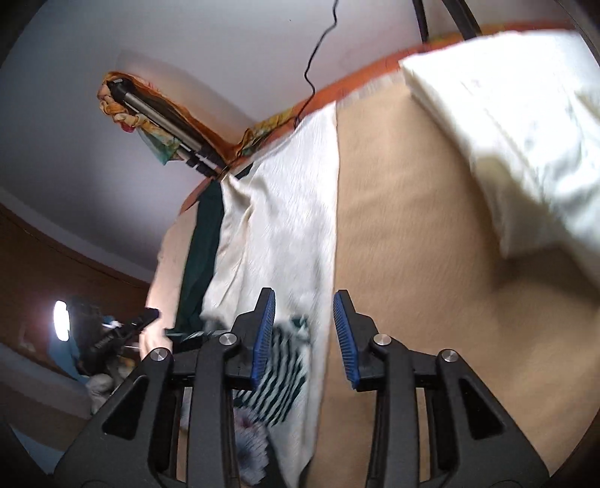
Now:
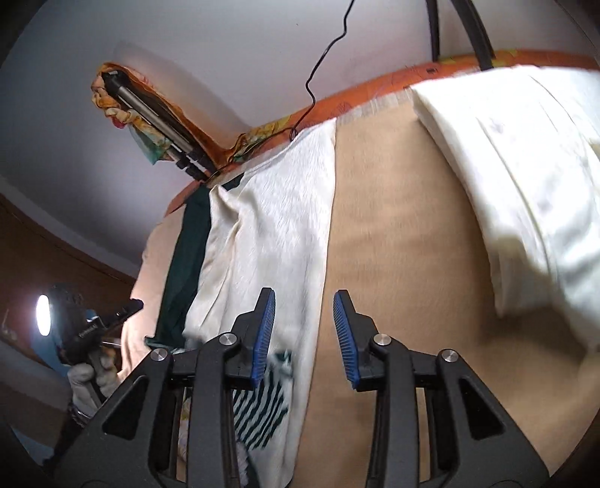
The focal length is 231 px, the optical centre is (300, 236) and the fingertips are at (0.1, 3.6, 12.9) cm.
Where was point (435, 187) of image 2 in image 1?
[431, 150]
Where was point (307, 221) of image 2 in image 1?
[315, 195]
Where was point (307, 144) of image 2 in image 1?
[310, 128]
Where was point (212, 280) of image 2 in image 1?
[228, 262]
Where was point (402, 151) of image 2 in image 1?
[398, 122]
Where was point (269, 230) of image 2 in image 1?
[280, 210]
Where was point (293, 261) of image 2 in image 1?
[305, 233]
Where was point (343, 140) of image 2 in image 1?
[344, 120]
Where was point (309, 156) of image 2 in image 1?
[313, 139]
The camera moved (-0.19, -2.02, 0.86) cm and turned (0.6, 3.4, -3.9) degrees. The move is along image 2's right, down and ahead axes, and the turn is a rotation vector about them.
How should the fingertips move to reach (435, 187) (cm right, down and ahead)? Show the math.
Same point in image 1: (431, 150)
Lens distortion: too large to triangulate
Depth ≈ 13.3 cm
Right of the camera ≈ 9.1 cm
Down from the camera ≈ -3.3 cm
From the fingertips = (right, down, depth) - fingertips = (9.1, -3.3, 13.3) - (0.1, 3.6, 12.9) = (9.0, -6.9, 0.4) cm
Is that point where the fingertips would close? no
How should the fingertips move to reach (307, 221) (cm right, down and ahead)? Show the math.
Same point in image 1: (315, 195)
Lens distortion: small
Corrected for the turn = (315, 195) rotated by (-0.6, -3.4, 3.9) degrees = (304, 198)
Shift in y = 198 - 221 = -23 px
Pixels from centre = 198 - 236 = -38 px
Depth = (focal length × move down - pixels from centre × move ahead) / shift = (231 × (-2.02) - (-38) × 0.86) / (-23) = (-466.62 - (-32.68)) / (-23) = -433.94 / (-23) = 18.9 cm
Right of the camera = (x - centre x) × depth / focal length = (307 - 300) × 18.9 / 231 = 0.6 cm
Down from the camera = (y - centre y) × depth / focal length = (221 - 236) × 18.9 / 231 = -1.2 cm
From the fingertips = (right, down, depth) - fingertips = (0.6, -1.2, 18.9) - (0.1, 3.6, 12.9) = (0.5, -4.8, 6.0) cm
Is that point where the fingertips would close? no
